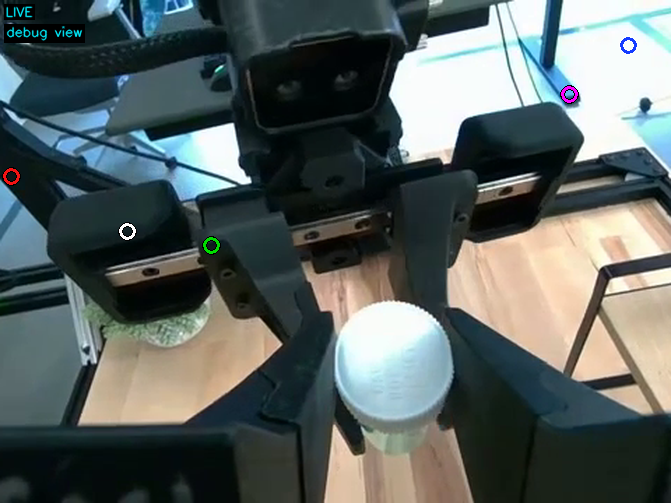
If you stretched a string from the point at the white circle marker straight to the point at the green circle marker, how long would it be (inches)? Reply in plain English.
The distance of the point at the white circle marker from the point at the green circle marker is about 1.1 inches.
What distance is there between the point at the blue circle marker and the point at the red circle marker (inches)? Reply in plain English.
Straight-line distance, the point at the blue circle marker to the point at the red circle marker: 118.4 inches.
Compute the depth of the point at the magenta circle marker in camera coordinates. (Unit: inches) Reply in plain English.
The point at the magenta circle marker has a depth from the camera of 88.3 inches.
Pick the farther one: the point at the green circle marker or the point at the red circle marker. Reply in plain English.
Of the point at the green circle marker and the point at the red circle marker, the camera is farther from the point at the red circle marker.
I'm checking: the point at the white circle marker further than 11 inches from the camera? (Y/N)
N
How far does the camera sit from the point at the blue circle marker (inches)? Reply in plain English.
Measured from the camera, the point at the blue circle marker is 97.2 inches away.
